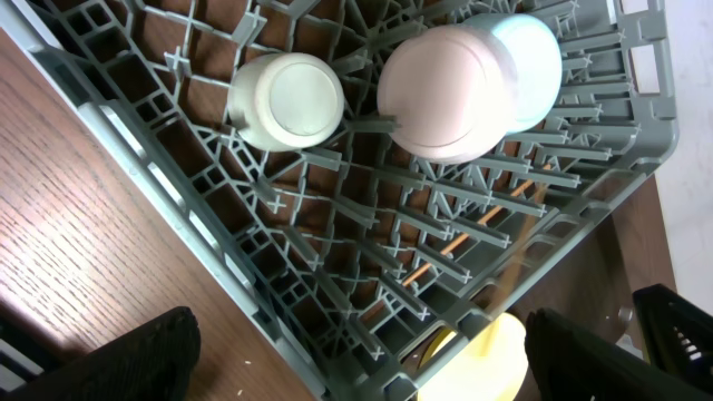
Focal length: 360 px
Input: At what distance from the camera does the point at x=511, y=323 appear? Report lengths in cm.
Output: Around 50.2cm
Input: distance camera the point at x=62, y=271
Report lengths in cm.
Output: Around 28.5cm
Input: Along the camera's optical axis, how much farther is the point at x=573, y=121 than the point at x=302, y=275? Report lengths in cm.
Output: Around 12.0cm
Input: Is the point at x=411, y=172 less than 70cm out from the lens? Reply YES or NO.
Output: YES
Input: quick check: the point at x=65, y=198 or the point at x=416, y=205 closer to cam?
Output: The point at x=65, y=198
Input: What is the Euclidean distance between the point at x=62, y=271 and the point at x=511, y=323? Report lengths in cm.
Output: Around 51.2cm
